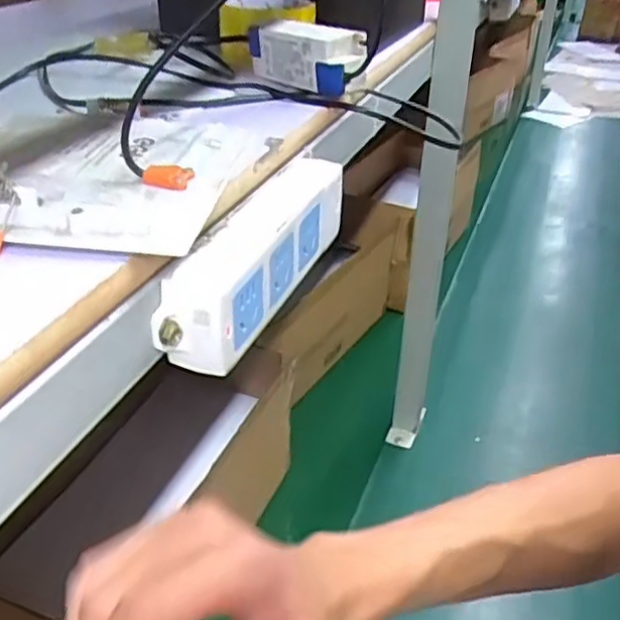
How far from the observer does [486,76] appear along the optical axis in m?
2.295

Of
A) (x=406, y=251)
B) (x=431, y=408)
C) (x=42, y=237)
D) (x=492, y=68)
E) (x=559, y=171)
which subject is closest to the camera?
(x=42, y=237)

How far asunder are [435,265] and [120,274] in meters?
1.236

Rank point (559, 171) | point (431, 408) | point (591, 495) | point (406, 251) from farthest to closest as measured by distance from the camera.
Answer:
point (559, 171)
point (431, 408)
point (406, 251)
point (591, 495)

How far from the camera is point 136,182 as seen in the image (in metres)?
0.338

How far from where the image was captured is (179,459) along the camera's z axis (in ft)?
3.314

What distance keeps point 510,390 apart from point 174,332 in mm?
1635

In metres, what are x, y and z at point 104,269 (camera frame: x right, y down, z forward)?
(-0.088, -0.017, 0.292)

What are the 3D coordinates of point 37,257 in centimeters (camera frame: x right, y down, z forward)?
(-11.8, -2.3, 29.5)

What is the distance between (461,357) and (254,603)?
1.506m

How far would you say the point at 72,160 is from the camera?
36.0cm

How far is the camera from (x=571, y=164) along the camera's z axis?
2.034 meters

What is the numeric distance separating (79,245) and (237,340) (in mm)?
86

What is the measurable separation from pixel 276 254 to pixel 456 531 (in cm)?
17.2

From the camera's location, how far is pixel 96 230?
306mm

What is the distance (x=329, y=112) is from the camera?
0.494 meters

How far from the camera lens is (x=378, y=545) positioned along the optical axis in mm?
340

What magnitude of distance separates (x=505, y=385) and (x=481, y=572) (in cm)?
152.8

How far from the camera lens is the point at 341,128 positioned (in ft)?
1.722

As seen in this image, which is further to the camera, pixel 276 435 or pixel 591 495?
pixel 276 435

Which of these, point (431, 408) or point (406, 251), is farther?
point (431, 408)

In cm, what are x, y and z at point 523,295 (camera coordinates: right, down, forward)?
(51.4, -3.4, 165.7)

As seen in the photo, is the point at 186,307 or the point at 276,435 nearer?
the point at 186,307
